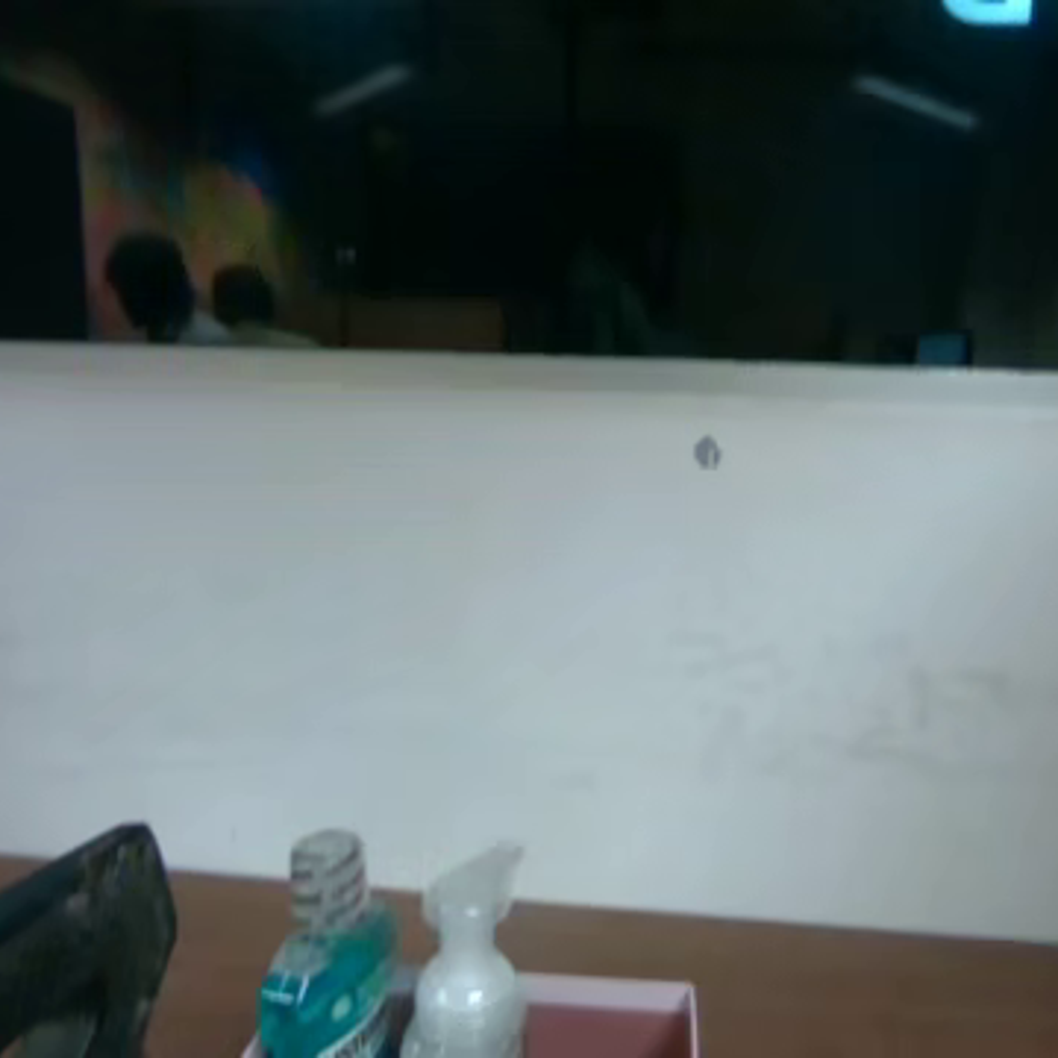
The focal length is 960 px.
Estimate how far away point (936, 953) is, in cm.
64.6
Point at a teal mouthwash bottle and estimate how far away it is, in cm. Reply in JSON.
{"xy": [327, 980], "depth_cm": 39.3}
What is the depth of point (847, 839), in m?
0.667
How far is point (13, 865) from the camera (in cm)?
70.9
